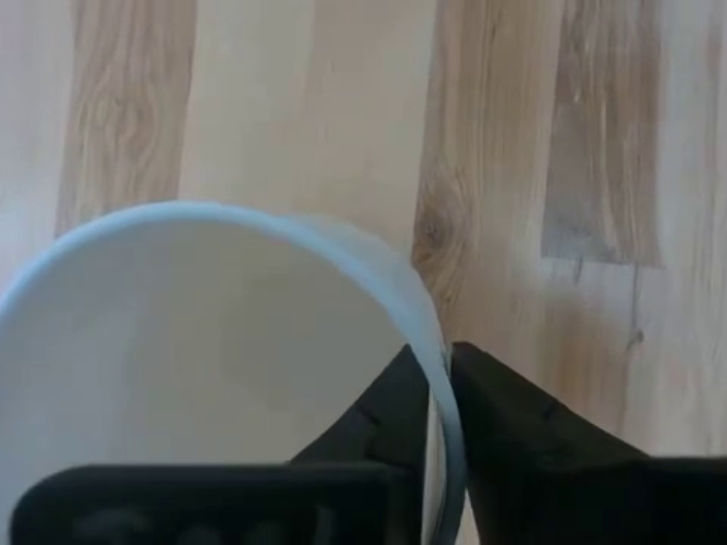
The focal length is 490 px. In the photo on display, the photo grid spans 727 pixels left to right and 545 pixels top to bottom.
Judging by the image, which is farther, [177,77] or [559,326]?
[177,77]

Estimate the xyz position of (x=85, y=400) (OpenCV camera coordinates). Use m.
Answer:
(-0.067, 0.031, 0.122)

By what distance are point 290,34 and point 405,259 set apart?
9.3cm

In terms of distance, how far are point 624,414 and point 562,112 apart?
10.5cm

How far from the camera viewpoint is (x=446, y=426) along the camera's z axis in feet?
0.262

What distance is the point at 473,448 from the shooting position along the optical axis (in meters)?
0.086

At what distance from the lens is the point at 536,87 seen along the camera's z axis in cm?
16.8

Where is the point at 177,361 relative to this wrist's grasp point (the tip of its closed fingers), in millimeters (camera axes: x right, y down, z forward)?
(-68, 6, 32)

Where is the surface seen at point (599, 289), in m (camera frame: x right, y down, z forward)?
(0.080, 0.006, 0.163)

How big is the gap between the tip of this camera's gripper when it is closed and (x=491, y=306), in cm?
6.6

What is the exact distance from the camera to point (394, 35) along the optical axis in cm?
17.6

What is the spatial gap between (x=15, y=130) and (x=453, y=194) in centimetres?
16.9

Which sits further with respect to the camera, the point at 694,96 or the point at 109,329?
the point at 694,96

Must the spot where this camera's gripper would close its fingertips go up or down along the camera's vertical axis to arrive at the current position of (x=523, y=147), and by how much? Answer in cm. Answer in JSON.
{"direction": "up", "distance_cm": 6.2}

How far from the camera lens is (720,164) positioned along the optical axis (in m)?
0.158

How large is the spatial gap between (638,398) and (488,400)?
0.111 meters

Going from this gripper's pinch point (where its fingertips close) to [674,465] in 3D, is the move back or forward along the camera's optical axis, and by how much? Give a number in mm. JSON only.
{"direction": "back", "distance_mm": 73}

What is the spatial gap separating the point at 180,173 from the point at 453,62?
4.19 inches

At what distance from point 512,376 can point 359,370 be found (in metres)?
0.079

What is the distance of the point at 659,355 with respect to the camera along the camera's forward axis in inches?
6.26

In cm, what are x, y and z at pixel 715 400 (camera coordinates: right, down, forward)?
(11.7, 4.3, 15.6)

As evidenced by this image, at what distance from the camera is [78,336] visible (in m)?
0.118

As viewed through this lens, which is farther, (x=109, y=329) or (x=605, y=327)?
(x=605, y=327)

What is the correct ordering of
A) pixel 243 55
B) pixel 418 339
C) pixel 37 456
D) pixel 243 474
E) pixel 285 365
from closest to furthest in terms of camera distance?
1. pixel 243 474
2. pixel 418 339
3. pixel 37 456
4. pixel 285 365
5. pixel 243 55

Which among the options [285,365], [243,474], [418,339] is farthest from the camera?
[285,365]

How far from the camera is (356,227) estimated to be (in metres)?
0.169

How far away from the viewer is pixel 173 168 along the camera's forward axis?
0.607 feet
